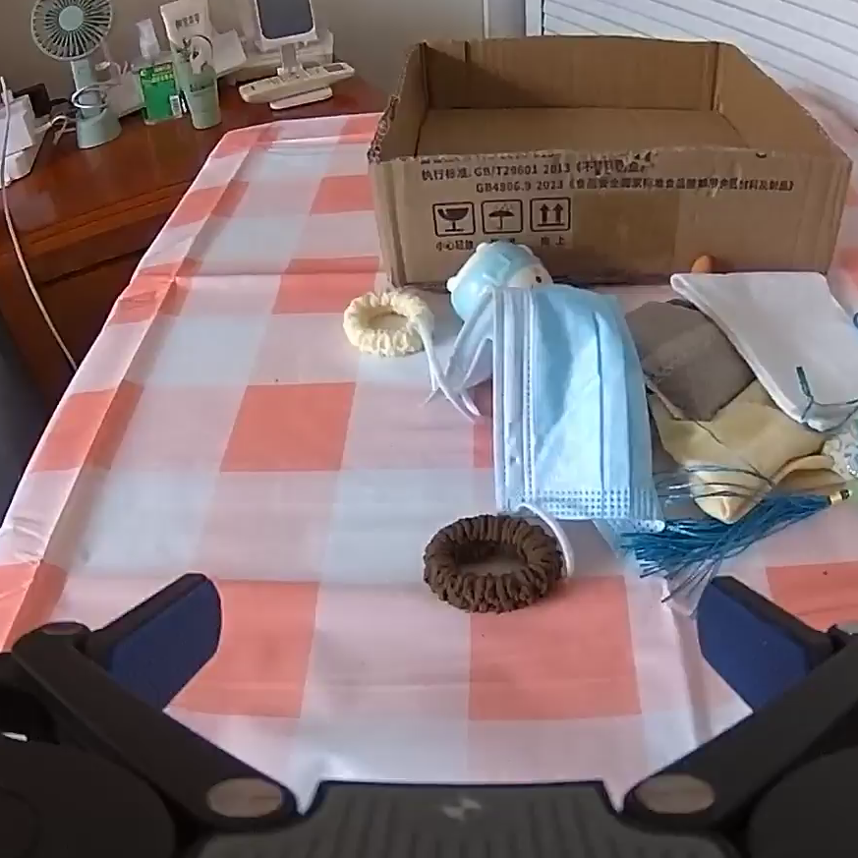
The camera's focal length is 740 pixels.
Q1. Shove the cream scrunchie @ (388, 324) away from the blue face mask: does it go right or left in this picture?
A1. left

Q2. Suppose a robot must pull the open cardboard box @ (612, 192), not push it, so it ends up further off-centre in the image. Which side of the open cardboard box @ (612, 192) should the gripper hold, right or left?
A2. right

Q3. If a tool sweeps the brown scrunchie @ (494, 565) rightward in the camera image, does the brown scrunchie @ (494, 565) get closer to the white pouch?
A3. yes

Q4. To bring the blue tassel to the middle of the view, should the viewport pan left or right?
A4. right

